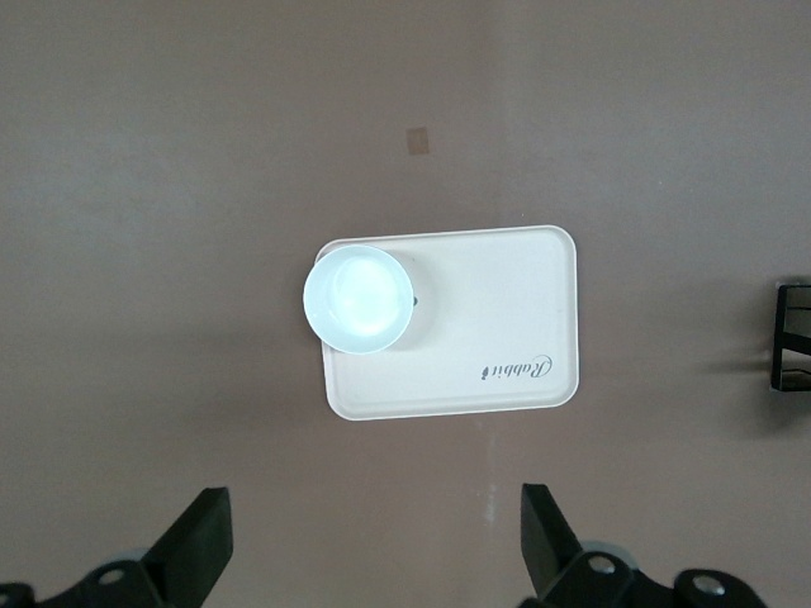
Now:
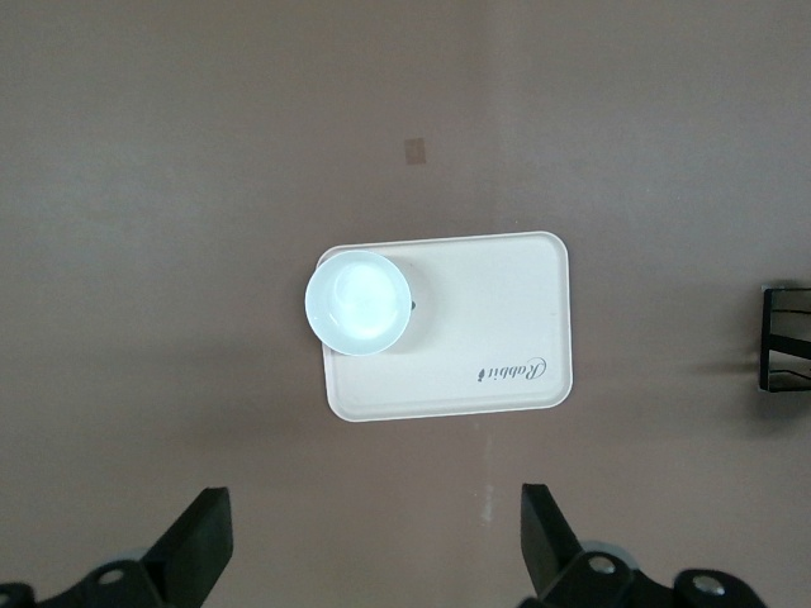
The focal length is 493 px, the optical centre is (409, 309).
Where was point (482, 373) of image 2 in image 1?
[485, 371]
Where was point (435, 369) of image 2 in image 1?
[437, 367]
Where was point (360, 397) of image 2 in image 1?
[360, 395]
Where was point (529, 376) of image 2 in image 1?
[534, 375]
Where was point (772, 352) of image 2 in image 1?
[785, 351]
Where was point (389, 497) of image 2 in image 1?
[390, 496]
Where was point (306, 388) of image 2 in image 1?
[304, 386]
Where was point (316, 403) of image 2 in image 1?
[315, 401]
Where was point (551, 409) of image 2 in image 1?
[556, 408]
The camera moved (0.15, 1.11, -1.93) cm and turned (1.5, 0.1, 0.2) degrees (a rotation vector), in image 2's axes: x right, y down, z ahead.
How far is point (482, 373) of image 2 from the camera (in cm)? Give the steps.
In image 1: (485, 371)
Lens distortion: small
With the camera's turn undone = (485, 371) rotated by (-1.5, -0.1, -0.2) degrees = (485, 384)
Shift in y = 384 - 373 = 11 px
Pixels from centre = 384 - 309 = 75 px
Depth = (focal length · move down - pixels from centre · move ahead) / shift = (493 · 1.11 - 75 · (-1.93)) / 11 = (547.23 - (-144.75)) / 11 = 691.98 / 11 = 62.9 cm
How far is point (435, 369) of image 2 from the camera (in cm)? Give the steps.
In image 1: (437, 367)
Lens distortion: small
With the camera's turn undone = (437, 367) rotated by (-1.5, -0.1, -0.2) degrees = (436, 380)
Shift in y = 380 - 369 = 11 px
Pixels from centre = 380 - 309 = 71 px
Depth = (focal length · move down - pixels from centre · move ahead) / shift = (493 · 1.11 - 71 · (-1.93)) / 11 = (547.23 - (-137.03)) / 11 = 684.26 / 11 = 62.2 cm
